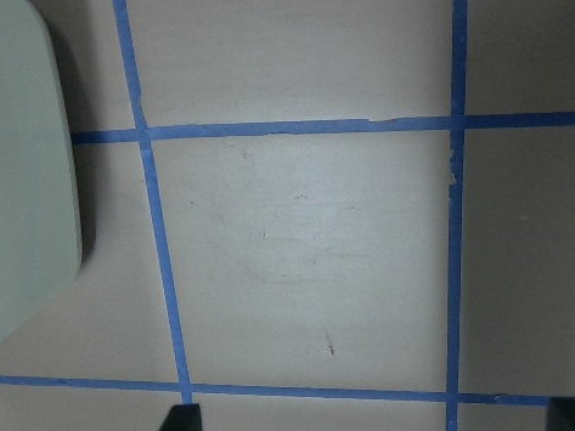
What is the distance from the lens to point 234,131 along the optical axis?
432 millimetres

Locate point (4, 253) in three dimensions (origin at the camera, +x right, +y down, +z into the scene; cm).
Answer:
(-18.5, 2.5, 38.2)

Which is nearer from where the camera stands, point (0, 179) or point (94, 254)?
point (0, 179)

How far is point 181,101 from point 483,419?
1.197 ft

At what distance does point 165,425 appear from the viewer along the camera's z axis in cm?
13.5

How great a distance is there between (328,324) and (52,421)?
12.03 inches

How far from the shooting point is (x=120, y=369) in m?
0.536

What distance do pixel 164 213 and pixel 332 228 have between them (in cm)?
13.8

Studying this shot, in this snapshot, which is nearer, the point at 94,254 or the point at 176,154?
the point at 176,154

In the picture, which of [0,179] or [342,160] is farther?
[342,160]

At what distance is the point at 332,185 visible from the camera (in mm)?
431

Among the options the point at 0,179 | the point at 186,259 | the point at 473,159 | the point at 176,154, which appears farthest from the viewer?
the point at 186,259

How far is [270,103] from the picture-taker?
0.419m

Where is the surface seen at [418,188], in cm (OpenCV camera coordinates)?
(9.9, -2.0, 41.9)

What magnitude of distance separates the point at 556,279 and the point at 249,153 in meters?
0.255

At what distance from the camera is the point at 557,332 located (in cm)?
43.7

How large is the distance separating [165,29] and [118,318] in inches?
10.07

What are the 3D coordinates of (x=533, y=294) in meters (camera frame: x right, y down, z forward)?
(0.192, 0.062, 0.430)

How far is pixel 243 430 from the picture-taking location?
533 mm

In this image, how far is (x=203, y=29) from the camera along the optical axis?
41.1 centimetres

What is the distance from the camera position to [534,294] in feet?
1.410

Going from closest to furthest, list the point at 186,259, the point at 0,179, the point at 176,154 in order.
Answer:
the point at 0,179 < the point at 176,154 < the point at 186,259

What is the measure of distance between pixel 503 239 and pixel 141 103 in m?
0.296
